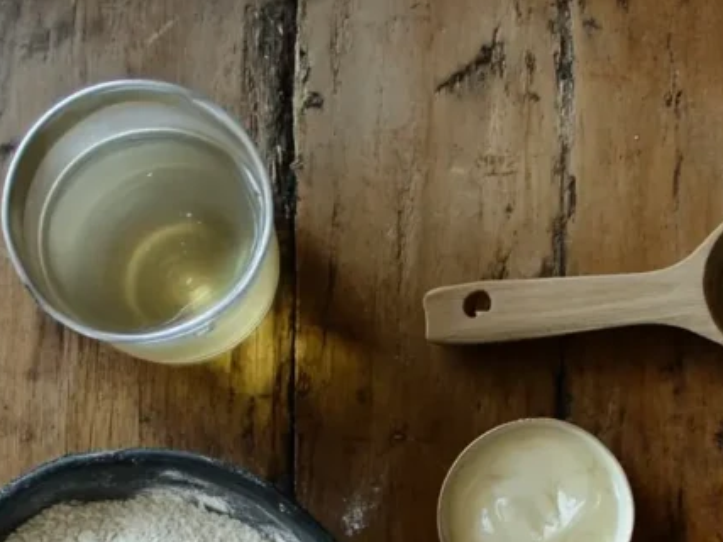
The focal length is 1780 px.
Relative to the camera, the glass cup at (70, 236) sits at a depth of 550 mm.
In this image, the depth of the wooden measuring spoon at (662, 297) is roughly 563 mm.
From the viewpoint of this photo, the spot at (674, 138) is 583 mm away.
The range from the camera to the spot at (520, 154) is 583 mm.
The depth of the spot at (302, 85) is 586 mm.
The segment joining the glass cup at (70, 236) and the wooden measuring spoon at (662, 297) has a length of 185 mm.
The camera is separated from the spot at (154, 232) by 555 mm.
